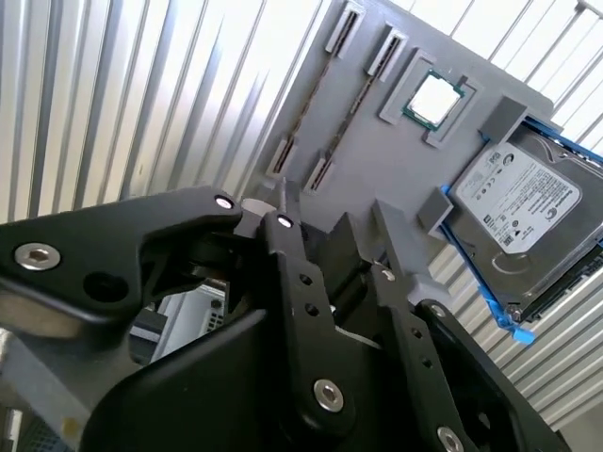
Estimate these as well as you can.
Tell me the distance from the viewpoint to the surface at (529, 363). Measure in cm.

About 48.0cm.

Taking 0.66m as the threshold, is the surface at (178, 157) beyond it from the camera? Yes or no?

No.

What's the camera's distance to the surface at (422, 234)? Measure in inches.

Looks like 14.9in.

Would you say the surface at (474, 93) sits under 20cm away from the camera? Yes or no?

No.

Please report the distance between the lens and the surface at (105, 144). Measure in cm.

Its depth is about 33.9cm.

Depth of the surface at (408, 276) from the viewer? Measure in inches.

Around 10.0in.

